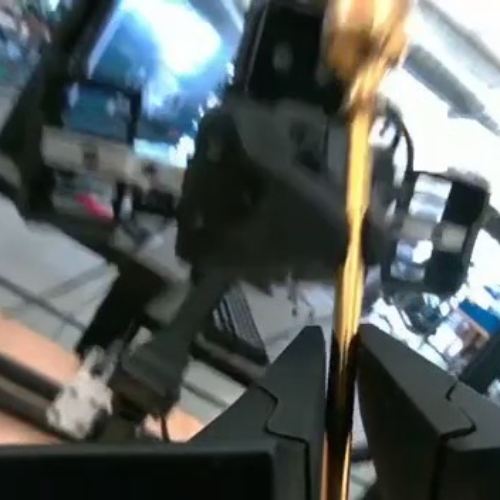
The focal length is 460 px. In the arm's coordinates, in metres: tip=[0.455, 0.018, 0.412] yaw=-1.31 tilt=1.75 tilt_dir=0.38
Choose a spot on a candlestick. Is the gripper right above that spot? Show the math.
Candlestick: pixel (352, 257)
Where the gripper would land: (334, 341)
Error right in the image ~ -0.007 m, ignoring height (the point only appears right of the landing spot because of the viewpoint)
Error up in the image ~ 0.004 m
Image right, in the arm's axes = (cos(yaw), sin(yaw)) = (cos(-1.31), sin(-1.31)) = (0.258, -0.966)
Image up, in the arm's axes = (-sin(yaw), cos(yaw)) = (0.966, 0.258)
Move = error right * image right + error up * image up = -0.007 * (0.258, -0.966) + 0.004 * (0.966, 0.258) = (0.002, 0.008) m
Goal = tip + move = (0.455, 0.018) + (0.002, 0.008) = (0.457, 0.026) m
Distance to move = sqrt(0.002**2 + 0.008**2) = 0.008 m
Lined up (within 0.02 m)? 0.008 < 0.02, so yes
